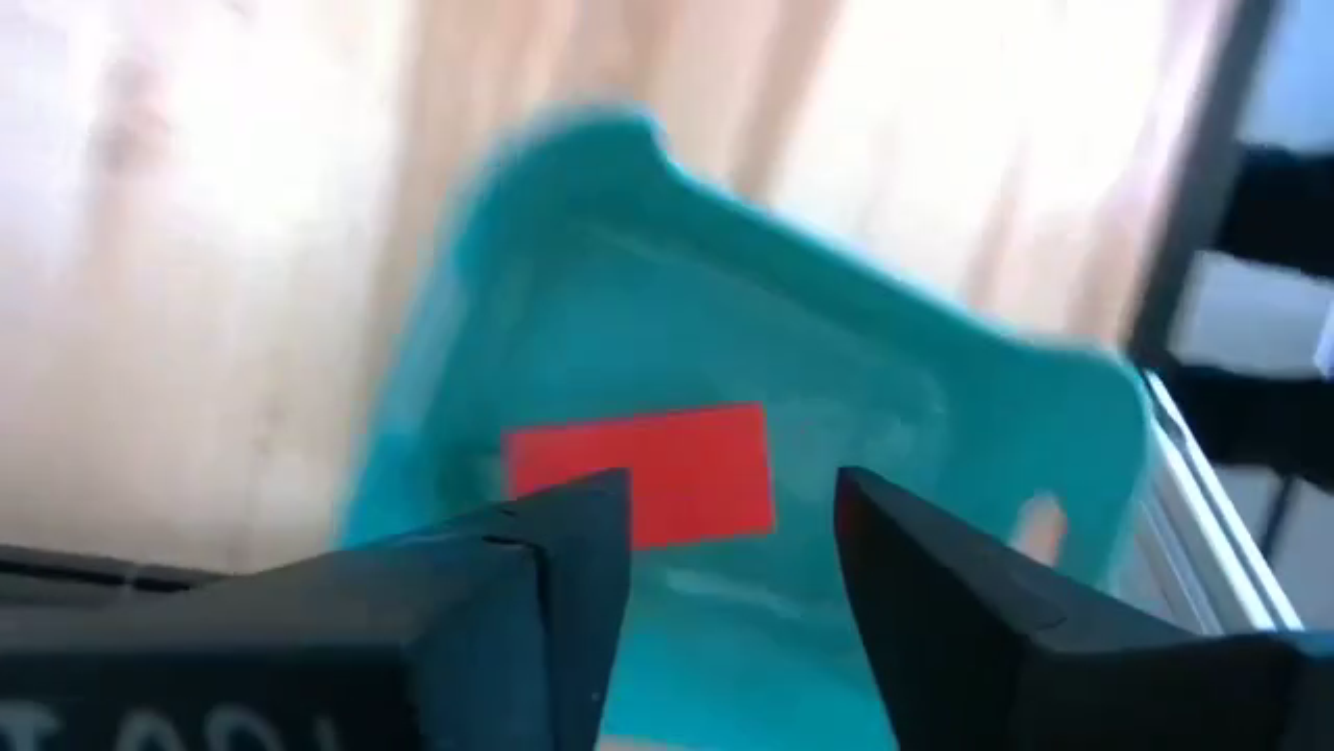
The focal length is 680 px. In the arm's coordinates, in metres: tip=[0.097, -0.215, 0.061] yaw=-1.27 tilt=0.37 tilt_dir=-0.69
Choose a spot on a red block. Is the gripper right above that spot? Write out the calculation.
Red block: pixel (693, 455)
Spot straight below the gripper: (648, 431)
Offset right in the picture: about 0.012 m
Offset up in the picture: about -0.007 m
Picture right, in the arm's axes = (cos(yaw), sin(yaw)) = (cos(-1.27), sin(-1.27)) = (0.296, -0.955)
Picture up, in the arm's axes = (-sin(yaw), cos(yaw)) = (0.955, 0.296)
Move = offset right * picture right + offset up * picture up = 0.012 * (0.296, -0.955) + (-0.007) * (0.955, 0.296) = (-0.003, -0.014) m
Target = tip + move = (0.097, -0.215) + (-0.003, -0.014) = (0.094, -0.229) m
Length of the move = sqrt((-0.003)^2 + (-0.014)^2) = 0.014 m
Lined up (within 0.02 m)? 0.014 < 0.02, so yes
